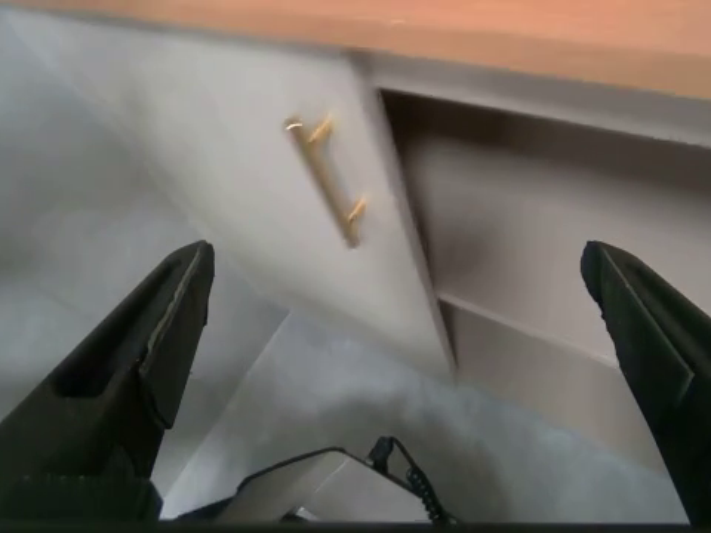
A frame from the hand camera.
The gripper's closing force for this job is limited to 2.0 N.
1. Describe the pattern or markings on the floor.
The floor is a mottled grey with thin straight lines running across it.
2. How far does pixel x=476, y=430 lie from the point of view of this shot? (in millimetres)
865
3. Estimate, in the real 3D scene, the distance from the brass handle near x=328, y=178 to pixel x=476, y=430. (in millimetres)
620
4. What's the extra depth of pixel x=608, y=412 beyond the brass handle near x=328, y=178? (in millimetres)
259
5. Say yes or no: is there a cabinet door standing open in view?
Yes
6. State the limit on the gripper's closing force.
The closing force is limited to 2.0 N.
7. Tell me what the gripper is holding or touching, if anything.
Nothing
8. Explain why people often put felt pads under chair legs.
Felt pads help keep chair legs from scratching the floor and make the chairs quieter to move.
